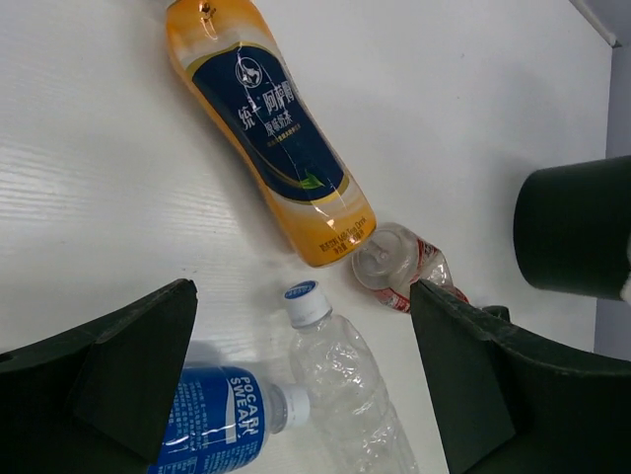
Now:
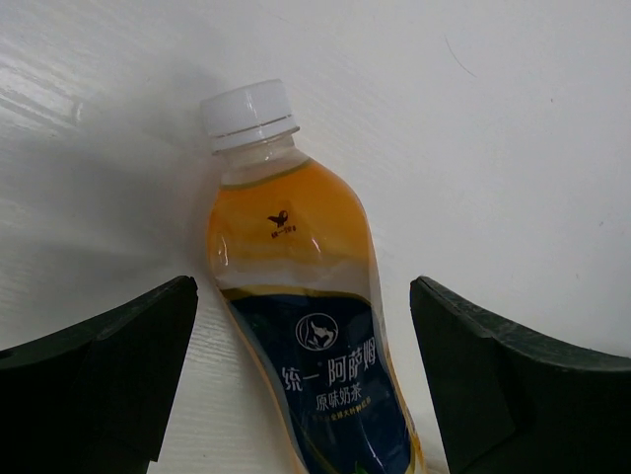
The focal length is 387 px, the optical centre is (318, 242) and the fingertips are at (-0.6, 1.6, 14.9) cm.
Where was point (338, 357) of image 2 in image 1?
[268, 91]
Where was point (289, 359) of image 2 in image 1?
[239, 101]
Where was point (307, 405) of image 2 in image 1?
[261, 136]
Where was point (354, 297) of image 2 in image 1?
[263, 48]
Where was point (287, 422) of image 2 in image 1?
[256, 162]
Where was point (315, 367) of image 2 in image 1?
[257, 101]
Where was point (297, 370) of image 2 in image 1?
[247, 107]
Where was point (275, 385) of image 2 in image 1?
[238, 133]
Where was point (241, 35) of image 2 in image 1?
out of view
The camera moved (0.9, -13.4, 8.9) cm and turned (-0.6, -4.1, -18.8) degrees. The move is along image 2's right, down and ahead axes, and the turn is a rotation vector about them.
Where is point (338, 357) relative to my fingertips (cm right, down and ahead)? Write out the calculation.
Match in image 1: (268, 91)
Lens distortion: small
Corrected for the turn = (268, 91) rotated by (0.6, 4.1, 18.8) degrees = (347, 83)
Shift in y = 83 - 357 = -274 px
Pixels from centre = 83 - 242 = -159 px
Depth = (focal length · move down - pixels from centre · move ahead) / shift = (387 · (-13.4) - (-159) · 8.9) / (-274) = (-5185.8 - (-1415.1)) / (-274) = -3770.7 / (-274) = 13.8 cm
Right of the camera = (x - centre x) · depth / focal length = (338 - 318) · 13.8 / 387 = 0.7 cm
Down from the camera = (y - centre y) · depth / focal length = (357 - 242) · 13.8 / 387 = 4.1 cm
From the fingertips = (right, down, depth) - fingertips = (0.7, 4.1, 13.8) - (-0.6, 1.6, 14.9) = (1.3, 2.5, -1.1) cm
Is that point where the fingertips would close? maybe
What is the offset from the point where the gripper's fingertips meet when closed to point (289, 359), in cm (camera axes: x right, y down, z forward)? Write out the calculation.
Match in image 1: (239, 101)
Lens distortion: small
Corrected for the turn = (239, 101) rotated by (0.6, 4.1, 18.8) degrees = (317, 84)
Shift in y = 84 - 359 = -275 px
Pixels from centre = 84 - 242 = -158 px
Depth = (focal length · move down - pixels from centre · move ahead) / shift = (387 · (-13.4) - (-158) · 8.9) / (-275) = (-5185.8 - (-1406.2)) / (-275) = -3779.6 / (-275) = 13.7 cm
Right of the camera = (x - centre x) · depth / focal length = (289 - 318) · 13.7 / 387 = -1.0 cm
Down from the camera = (y - centre y) · depth / focal length = (359 - 242) · 13.7 / 387 = 4.1 cm
From the fingertips = (right, down, depth) - fingertips = (-1.0, 4.1, 13.7) - (-0.6, 1.6, 14.9) = (-0.4, 2.5, -1.2) cm
Is that point where the fingertips would close? maybe
